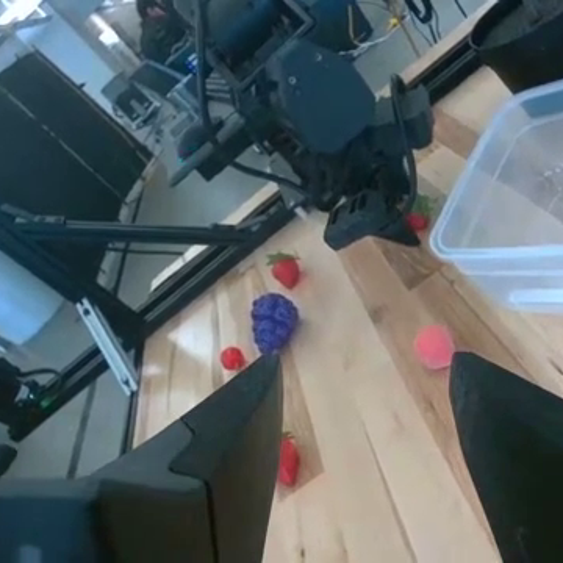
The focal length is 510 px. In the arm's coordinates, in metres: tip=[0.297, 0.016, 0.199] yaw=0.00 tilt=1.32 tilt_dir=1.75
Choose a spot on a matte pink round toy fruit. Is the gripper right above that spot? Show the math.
Matte pink round toy fruit: pixel (433, 341)
Going straight down, the gripper lands: below the picture
Error right in the picture ≈ -0.045 m
Error up in the picture ≈ 0.197 m
Picture right, in the arm's axes = (cos(yaw), sin(yaw)) = (cos(0.00), sin(0.00)) = (1.000, 0.000)
Picture up, in the arm's axes = (-sin(yaw), cos(yaw)) = (0.000, 1.000)
Move = error right × picture right + error up × picture up = -0.045 × (1.000, 0.000) + 0.197 × (0.000, 1.000) = (-0.045, 0.197) m
Goal = tip + move = (0.297, 0.016) + (-0.045, 0.197) = (0.252, 0.213) m
Distance to move = √((-0.045)² + 0.197²) = 0.202 m
Lined up (within 0.02 m)? 0.202 ≥ 0.02, so no
